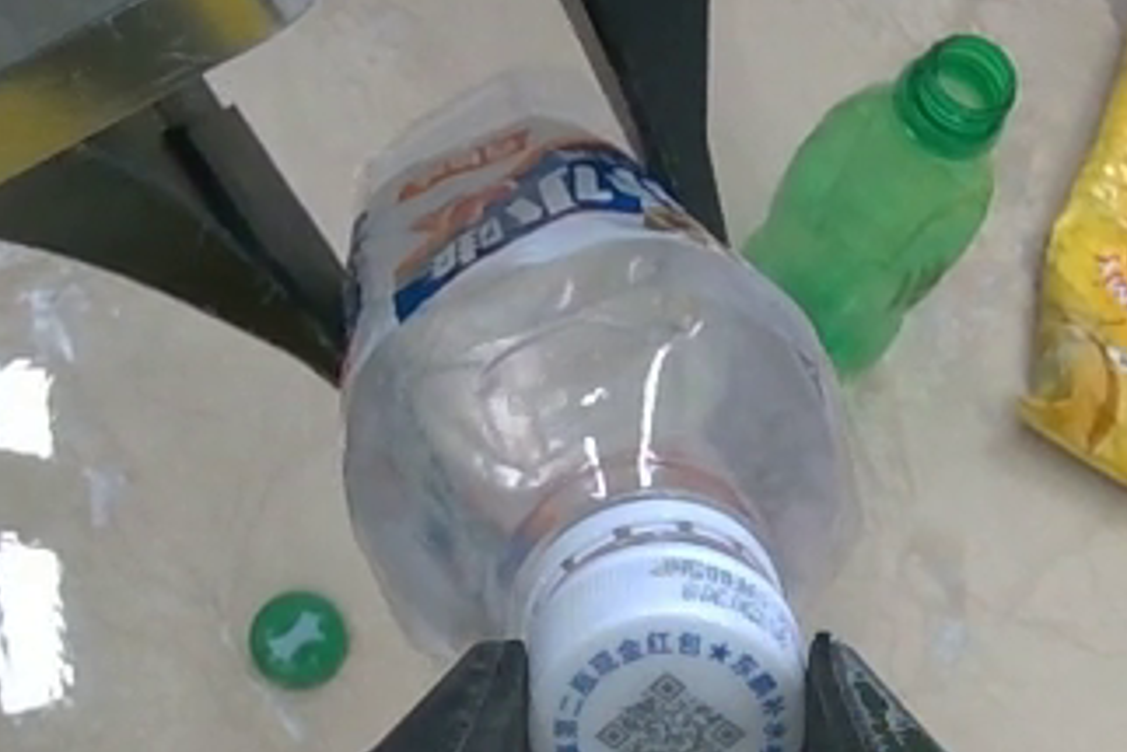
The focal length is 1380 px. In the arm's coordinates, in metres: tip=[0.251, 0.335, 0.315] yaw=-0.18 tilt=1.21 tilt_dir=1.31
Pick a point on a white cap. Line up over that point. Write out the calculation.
White cap: pixel (663, 634)
Where the gripper would land: (665, 672)
Offset right in the image ≈ -0.002 m
Offset up in the image ≈ 0.002 m
Image right, in the arm's axes = (cos(yaw), sin(yaw)) = (cos(-0.18), sin(-0.18)) = (0.984, -0.179)
Image up, in the arm's axes = (-sin(yaw), cos(yaw)) = (0.179, 0.984)
Move = offset right × image right + offset up × image up = -0.002 × (0.984, -0.179) + 0.002 × (0.179, 0.984) = (-0.002, 0.002) m
Goal = tip + move = (0.251, 0.335) + (-0.002, 0.002) = (0.249, 0.337) m
Length of the move = √((-0.002)² + 0.002²) = 0.003 m
Lined up to begin with (within 0.02 m)? 0.003 < 0.02, so yes
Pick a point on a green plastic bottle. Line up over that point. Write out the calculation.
Green plastic bottle: pixel (887, 190)
Where the gripper would land: (665, 672)
Offset right in the image ≈ 0.100 m
Offset up in the image ≈ 0.179 m
Image right, in the arm's axes = (cos(yaw), sin(yaw)) = (cos(-0.18), sin(-0.18)) = (0.984, -0.179)
Image up, in the arm's axes = (-sin(yaw), cos(yaw)) = (0.179, 0.984)
Move = offset right × image right + offset up × image up = 0.100 × (0.984, -0.179) + 0.179 × (0.179, 0.984) = (0.130, 0.158) m
Goal = tip + move = (0.251, 0.335) + (0.130, 0.158) = (0.381, 0.493) m
Length of the move = √(0.130² + 0.158²) = 0.205 m
Lined up to begin with (within 0.02 m)? 0.205 ≥ 0.02, so no
